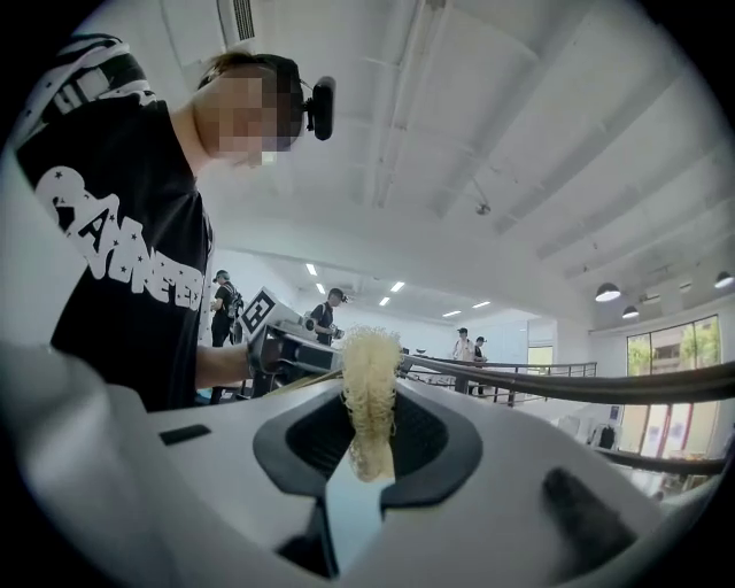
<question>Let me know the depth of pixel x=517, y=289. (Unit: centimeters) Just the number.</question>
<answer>325</answer>
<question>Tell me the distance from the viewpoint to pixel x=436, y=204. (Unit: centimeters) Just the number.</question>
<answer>299</answer>
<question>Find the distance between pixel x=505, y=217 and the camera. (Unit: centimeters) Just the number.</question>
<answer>291</answer>
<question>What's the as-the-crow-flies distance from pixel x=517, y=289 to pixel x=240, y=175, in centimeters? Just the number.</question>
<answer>607</answer>
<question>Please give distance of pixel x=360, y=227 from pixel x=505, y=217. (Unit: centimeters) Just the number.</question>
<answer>302</answer>
